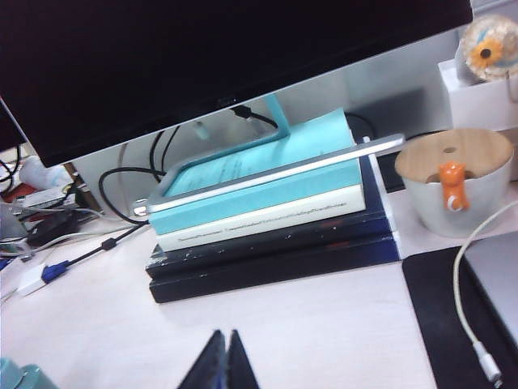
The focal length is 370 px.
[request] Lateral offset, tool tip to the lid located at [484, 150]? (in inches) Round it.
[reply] right: 8
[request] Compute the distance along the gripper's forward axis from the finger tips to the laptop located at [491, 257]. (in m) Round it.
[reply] 0.18
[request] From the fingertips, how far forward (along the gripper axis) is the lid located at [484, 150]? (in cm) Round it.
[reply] 26
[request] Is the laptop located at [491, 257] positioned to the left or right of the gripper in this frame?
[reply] right
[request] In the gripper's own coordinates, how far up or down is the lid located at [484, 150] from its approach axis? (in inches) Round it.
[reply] down: 3
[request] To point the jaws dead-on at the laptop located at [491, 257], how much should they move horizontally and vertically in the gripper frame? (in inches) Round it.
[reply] right: 8, down: 5
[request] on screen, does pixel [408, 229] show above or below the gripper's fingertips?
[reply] above
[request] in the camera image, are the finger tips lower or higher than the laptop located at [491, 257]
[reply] lower
